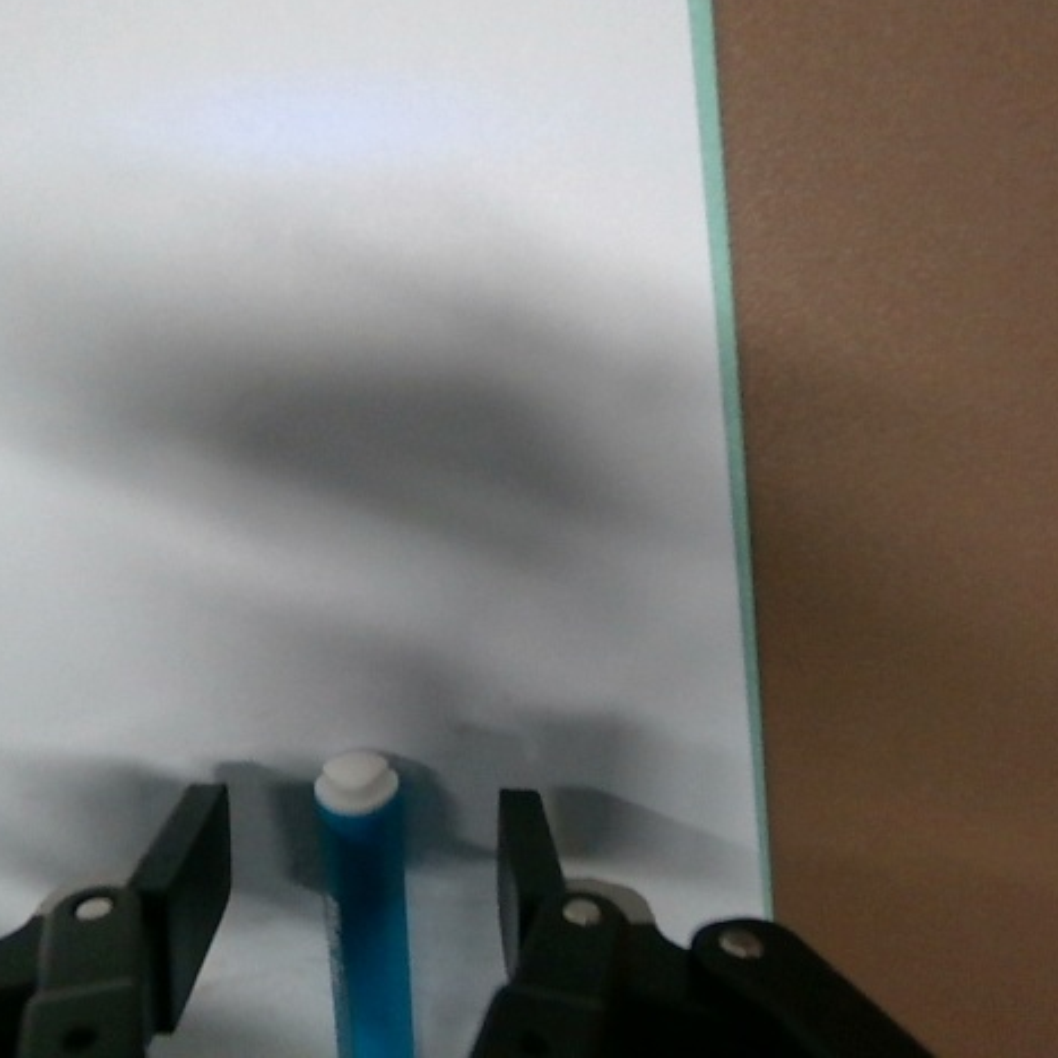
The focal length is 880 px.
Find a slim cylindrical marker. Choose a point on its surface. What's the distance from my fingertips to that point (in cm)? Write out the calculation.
Where the fingertips would meet: pixel (368, 837), depth ≈ 16.4 cm
Slim cylindrical marker: pixel (358, 900), depth ≈ 16.2 cm
Ahead = object depth − fingertip depth = 16.2 − 16.4 = -0.2 cm
Right of the fingertips ≈ -0.2 cm
Down from the fingertips ≈ 1.1 cm
Distance = √(ahead² + right² + down²) = √((-0.2)² + (-0.2)² + 1.1²) = 1.1 cm
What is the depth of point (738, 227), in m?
0.144
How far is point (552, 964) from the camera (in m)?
0.102
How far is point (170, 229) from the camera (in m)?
0.144
